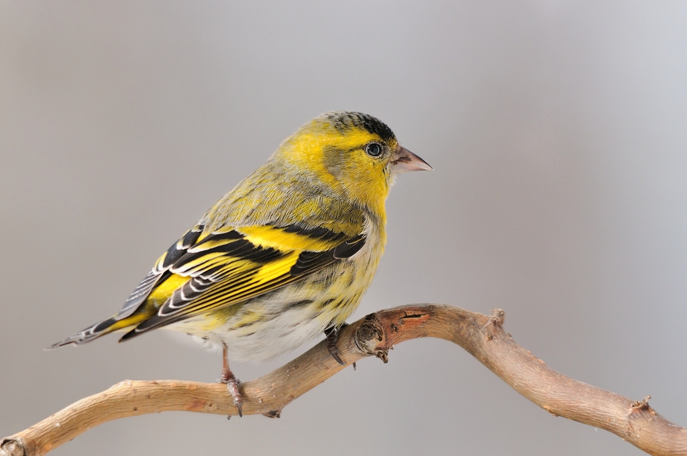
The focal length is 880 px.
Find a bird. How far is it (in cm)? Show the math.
Location: (277, 249)
Opposite edges: (49, 347), (403, 147)
Size in the image = √((403 − 49)² + (347 − 147)²) = 407 px
Actual size ≈ 10.8 cm
Distance from the camera = focal length × actual size / size in the image = 880 × 10.8 / 407 = 23.4 cm
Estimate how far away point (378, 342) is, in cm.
22.4
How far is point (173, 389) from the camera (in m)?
0.221
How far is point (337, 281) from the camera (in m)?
0.232
